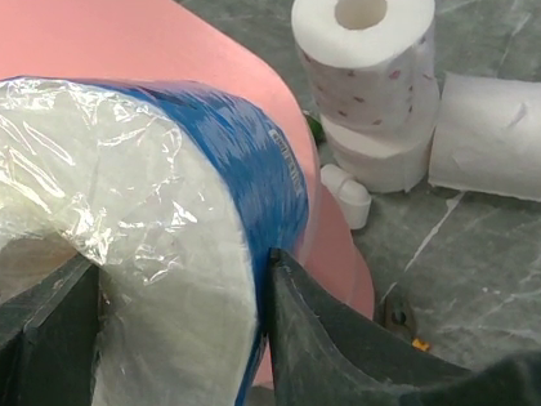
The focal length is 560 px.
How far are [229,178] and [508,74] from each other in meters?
0.583

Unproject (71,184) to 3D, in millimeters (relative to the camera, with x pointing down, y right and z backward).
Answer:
(-4, -46, -123)

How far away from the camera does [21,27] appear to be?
0.327 metres

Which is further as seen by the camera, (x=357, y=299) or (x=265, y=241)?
(x=357, y=299)

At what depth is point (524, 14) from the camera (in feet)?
2.111

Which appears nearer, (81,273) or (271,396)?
(81,273)

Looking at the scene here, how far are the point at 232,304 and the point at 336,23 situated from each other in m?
0.363

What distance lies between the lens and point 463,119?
0.518 metres

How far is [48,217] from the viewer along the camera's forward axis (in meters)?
0.126

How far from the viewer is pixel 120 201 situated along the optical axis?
122 mm

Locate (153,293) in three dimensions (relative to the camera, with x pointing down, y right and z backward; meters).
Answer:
(0.021, -0.027, -0.126)

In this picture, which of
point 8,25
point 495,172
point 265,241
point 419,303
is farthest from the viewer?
point 419,303

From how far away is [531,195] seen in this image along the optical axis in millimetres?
540

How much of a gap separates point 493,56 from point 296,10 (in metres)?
0.287

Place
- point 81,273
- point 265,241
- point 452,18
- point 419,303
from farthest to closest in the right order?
point 452,18, point 419,303, point 265,241, point 81,273

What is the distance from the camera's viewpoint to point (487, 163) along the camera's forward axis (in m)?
0.523

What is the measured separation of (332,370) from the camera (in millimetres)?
71

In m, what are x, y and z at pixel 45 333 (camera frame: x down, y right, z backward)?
(0.021, -0.037, -0.088)

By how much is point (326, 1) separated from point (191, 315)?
38.0cm

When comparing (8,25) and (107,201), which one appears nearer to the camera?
(107,201)

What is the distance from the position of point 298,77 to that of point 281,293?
0.595 m

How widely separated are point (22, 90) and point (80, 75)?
0.634 ft

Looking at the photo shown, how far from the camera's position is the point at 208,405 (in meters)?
0.130
